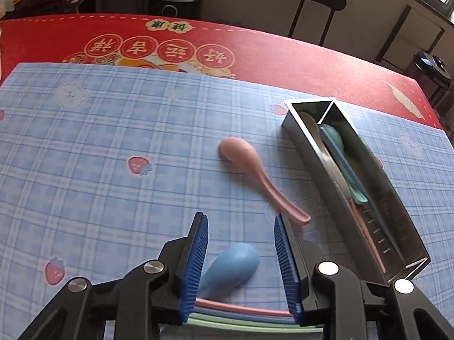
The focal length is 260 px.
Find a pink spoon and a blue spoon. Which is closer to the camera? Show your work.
Pink spoon: pixel (256, 167), depth ≈ 30.4 cm
Blue spoon: pixel (230, 268), depth ≈ 22.6 cm
Depths: 22.6 < 30.4
Closer to the camera: blue spoon
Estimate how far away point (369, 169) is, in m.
0.330
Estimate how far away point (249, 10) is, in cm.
113.2
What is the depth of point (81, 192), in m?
0.248
